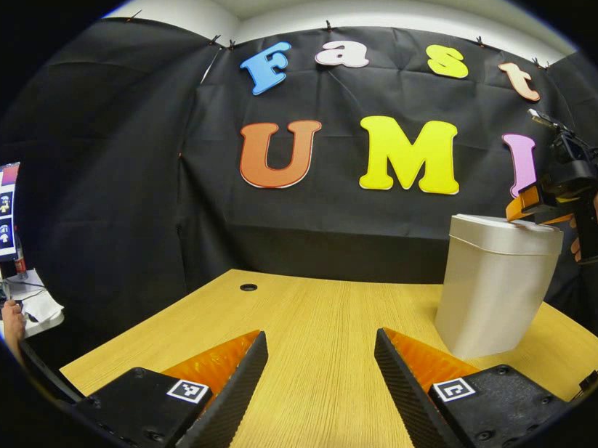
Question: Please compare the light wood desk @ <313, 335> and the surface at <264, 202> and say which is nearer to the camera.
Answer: The light wood desk @ <313, 335>

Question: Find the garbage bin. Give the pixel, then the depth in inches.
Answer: <493, 291>, 9in

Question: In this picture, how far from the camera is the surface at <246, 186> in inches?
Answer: 30in

